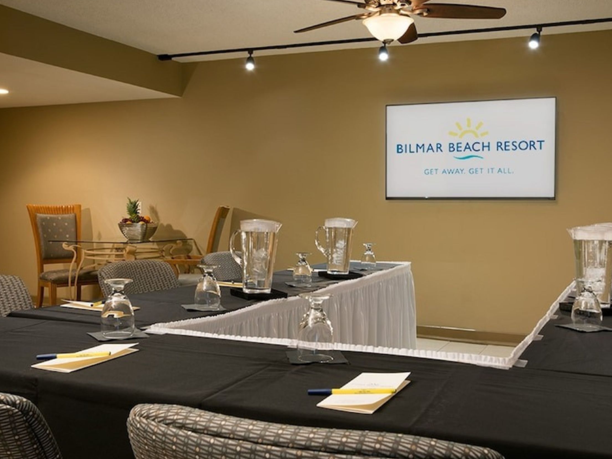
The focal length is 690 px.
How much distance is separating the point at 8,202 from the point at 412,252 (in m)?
4.85

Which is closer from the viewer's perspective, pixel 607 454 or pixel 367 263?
pixel 607 454

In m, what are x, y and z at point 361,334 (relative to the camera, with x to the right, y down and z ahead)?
(0.28, 0.54, 3.53)

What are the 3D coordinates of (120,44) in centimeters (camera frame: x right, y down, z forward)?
(-161, -162, 622)

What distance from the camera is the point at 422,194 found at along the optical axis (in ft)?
19.9

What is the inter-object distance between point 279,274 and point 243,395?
8.57 ft

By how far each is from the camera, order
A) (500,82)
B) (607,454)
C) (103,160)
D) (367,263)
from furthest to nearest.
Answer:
1. (103,160)
2. (500,82)
3. (367,263)
4. (607,454)

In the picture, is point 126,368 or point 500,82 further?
point 500,82

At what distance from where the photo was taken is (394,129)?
20.1 feet

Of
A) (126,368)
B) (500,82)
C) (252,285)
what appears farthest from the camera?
(500,82)

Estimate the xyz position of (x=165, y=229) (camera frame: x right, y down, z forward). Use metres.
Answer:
(-1.43, 0.01, 7.16)

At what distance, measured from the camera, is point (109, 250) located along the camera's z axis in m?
6.77

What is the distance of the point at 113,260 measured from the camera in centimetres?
677

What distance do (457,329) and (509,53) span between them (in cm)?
237

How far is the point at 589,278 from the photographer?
2509 millimetres

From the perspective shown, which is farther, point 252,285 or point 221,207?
point 221,207

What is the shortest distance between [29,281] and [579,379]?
768 cm

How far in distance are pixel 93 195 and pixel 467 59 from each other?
4.15m

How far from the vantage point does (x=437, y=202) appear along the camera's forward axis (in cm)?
602

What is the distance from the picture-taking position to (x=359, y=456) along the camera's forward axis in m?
0.73

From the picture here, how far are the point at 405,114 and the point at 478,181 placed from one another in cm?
88

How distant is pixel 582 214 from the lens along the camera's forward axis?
5513 millimetres

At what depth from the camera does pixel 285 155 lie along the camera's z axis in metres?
6.61
